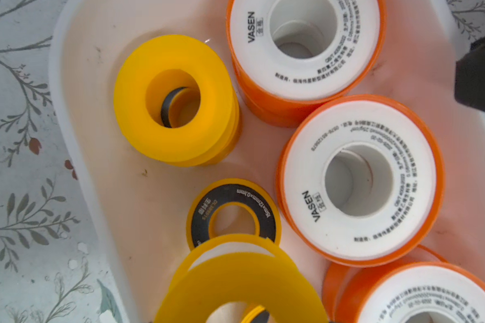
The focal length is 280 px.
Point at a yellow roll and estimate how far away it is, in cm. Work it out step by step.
Position in the image: (172, 62)
Edges: (118, 121), (231, 85)
Size in pixels = √((231 - 118)² + (121 - 85)²) = 119 px
Real size ≈ 5.7 cm
Distance from the camera = focal length · real size / size in pixels = 280 · 5.7 / 119 = 13.4 cm
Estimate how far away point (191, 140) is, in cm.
13.5
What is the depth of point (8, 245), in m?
0.179
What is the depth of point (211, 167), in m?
0.172
